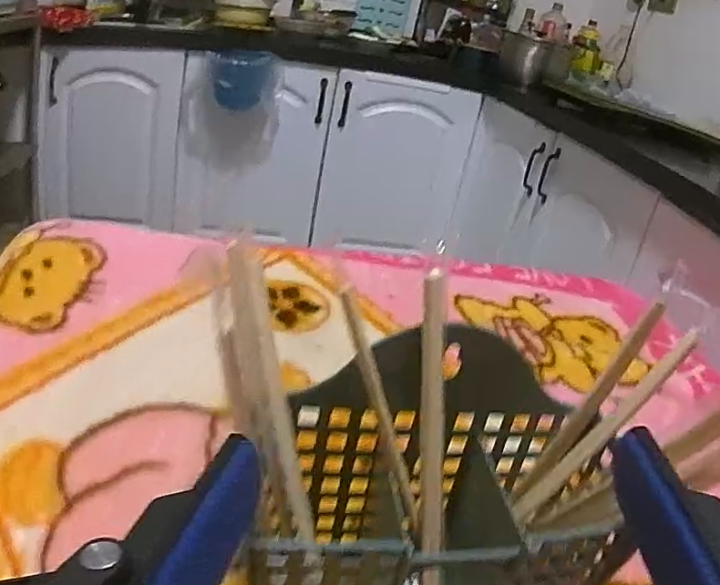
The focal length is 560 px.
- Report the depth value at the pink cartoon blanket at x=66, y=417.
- 35.5 centimetres
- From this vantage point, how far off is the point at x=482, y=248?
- 145.0 centimetres
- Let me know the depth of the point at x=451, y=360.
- 24.7 centimetres
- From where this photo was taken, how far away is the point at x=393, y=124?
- 149.3 centimetres
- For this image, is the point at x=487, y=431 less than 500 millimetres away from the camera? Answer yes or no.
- yes
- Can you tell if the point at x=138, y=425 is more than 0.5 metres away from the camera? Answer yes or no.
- no
